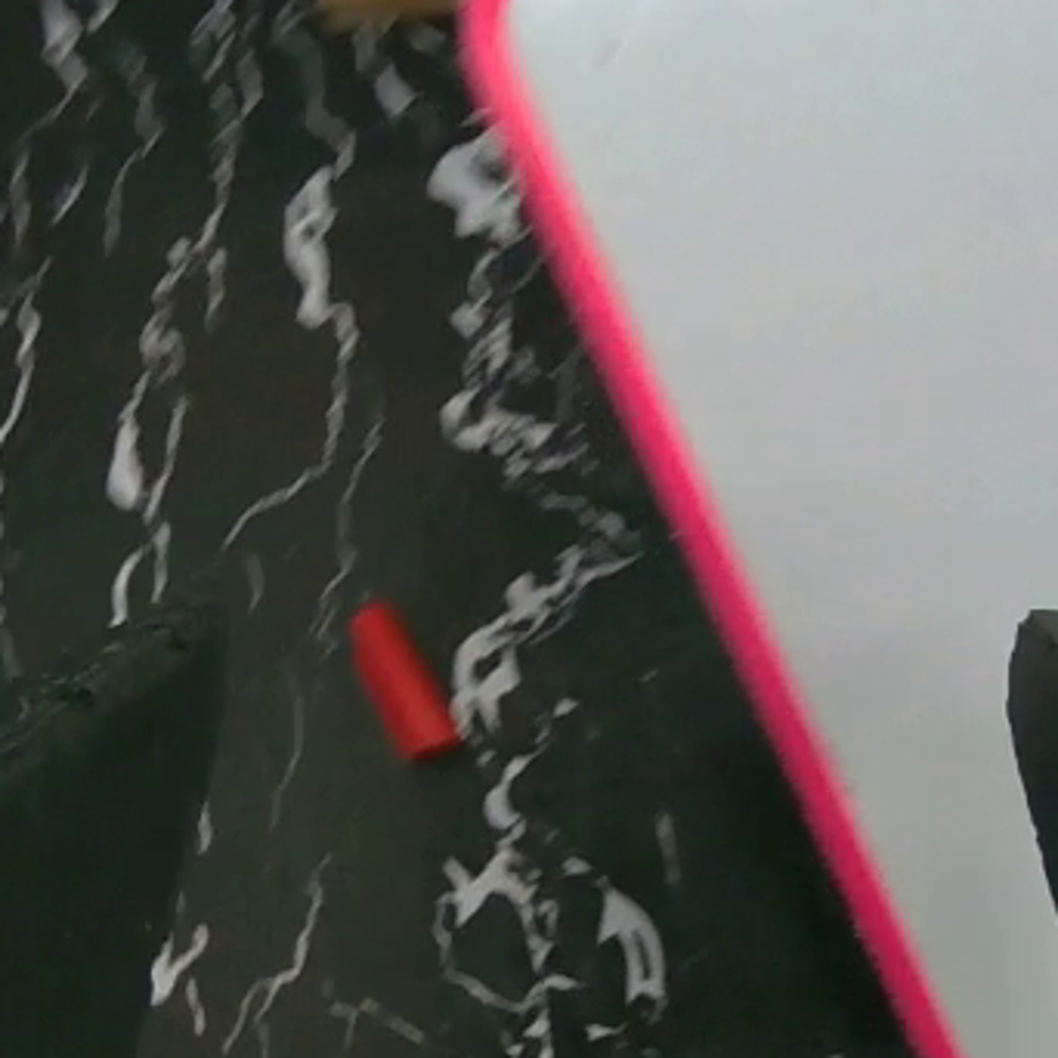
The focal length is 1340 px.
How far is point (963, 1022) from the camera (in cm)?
21.0
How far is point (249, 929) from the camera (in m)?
0.322
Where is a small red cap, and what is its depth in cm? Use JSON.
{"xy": [403, 679], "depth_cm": 33.0}
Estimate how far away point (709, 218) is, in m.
0.189
